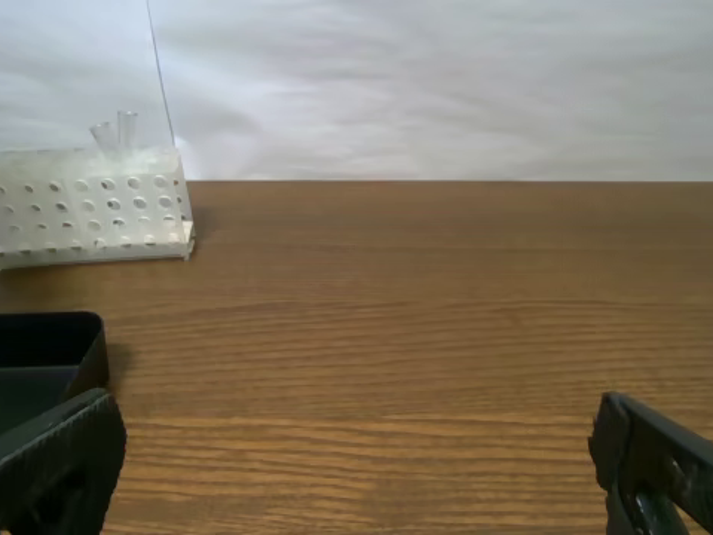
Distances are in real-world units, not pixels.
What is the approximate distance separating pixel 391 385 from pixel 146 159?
0.30m

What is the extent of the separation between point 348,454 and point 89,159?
0.35 metres

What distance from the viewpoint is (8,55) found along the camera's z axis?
0.54 meters

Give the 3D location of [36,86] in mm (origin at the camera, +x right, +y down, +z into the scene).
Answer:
(-372, -210, 563)

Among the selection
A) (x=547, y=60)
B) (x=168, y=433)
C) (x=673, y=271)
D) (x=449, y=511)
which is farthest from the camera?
(x=547, y=60)

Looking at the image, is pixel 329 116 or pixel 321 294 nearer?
pixel 321 294

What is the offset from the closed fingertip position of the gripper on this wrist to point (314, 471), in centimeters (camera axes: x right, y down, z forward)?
(-2.4, 8.5, 17.7)

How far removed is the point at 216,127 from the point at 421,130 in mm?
250

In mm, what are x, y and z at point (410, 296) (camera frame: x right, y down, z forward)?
(47, 25, 421)

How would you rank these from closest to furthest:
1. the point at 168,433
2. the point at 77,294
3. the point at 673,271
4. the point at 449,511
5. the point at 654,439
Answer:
the point at 654,439 < the point at 449,511 < the point at 168,433 < the point at 77,294 < the point at 673,271

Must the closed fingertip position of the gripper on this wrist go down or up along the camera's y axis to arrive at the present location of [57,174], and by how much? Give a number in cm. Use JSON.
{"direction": "up", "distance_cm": 11.3}

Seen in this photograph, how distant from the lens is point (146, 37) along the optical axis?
1.772 feet

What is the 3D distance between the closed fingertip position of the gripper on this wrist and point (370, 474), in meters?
0.20

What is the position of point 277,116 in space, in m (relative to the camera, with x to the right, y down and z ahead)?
(-0.095, -0.181, 0.587)

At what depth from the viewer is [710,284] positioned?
0.44 m

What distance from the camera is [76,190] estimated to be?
0.43 meters

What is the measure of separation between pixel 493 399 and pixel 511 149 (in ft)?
1.27

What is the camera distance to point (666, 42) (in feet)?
1.78

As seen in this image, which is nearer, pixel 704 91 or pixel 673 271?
pixel 673 271

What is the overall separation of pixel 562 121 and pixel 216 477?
546mm

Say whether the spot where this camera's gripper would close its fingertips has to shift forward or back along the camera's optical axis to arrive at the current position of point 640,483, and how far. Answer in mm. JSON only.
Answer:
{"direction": "back", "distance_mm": 18}

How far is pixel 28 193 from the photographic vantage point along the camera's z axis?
16.74 inches

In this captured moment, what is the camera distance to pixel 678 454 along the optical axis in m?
0.07

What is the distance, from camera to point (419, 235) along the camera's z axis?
0.51 metres

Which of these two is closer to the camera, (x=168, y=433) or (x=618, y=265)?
(x=168, y=433)

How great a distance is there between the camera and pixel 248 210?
22.04 inches

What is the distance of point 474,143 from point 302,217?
0.24 metres
